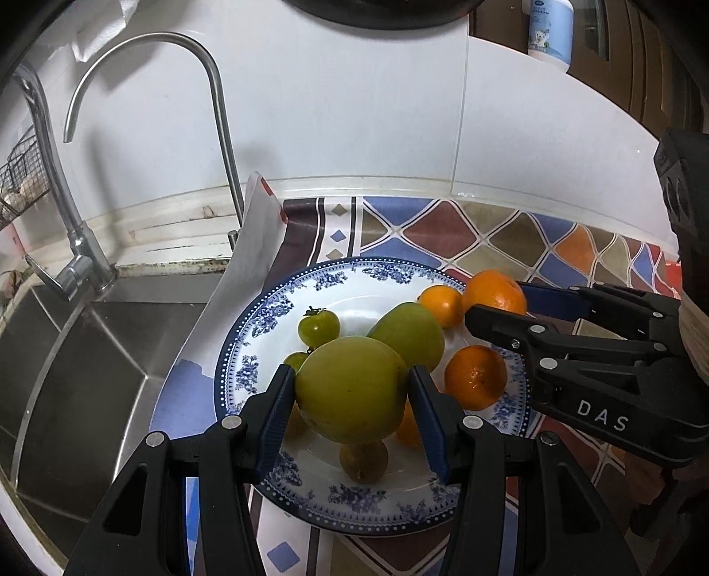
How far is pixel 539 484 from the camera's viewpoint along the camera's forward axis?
1.76 inches

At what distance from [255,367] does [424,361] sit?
110 mm

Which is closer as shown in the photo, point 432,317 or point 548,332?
point 548,332

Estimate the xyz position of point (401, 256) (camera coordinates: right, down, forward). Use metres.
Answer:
(0.051, -0.046, 0.272)

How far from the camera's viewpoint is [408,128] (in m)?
0.244

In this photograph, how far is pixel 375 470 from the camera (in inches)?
4.75

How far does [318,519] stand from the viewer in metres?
0.102

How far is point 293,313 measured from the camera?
0.209m

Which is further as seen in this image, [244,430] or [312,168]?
[312,168]

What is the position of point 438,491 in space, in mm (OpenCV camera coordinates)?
(46, 101, 114)

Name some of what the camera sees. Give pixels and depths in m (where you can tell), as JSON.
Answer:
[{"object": "plate", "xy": [266, 310], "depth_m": 0.205}, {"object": "green fruit", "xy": [350, 390], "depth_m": 0.095}, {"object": "sink", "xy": [89, 363]}, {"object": "white sheet", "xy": [255, 248], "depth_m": 0.229}, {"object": "small orange", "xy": [441, 306], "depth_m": 0.190}, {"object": "small brownish fruit", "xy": [364, 461], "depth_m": 0.122}]

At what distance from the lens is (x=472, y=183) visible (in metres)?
0.284

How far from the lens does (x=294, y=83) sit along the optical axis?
20.8 centimetres

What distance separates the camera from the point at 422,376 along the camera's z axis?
99mm

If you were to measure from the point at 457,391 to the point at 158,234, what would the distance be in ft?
1.338

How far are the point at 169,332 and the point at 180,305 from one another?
3.6cm

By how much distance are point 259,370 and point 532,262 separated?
0.310 metres

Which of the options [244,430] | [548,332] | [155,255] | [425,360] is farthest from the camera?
[155,255]
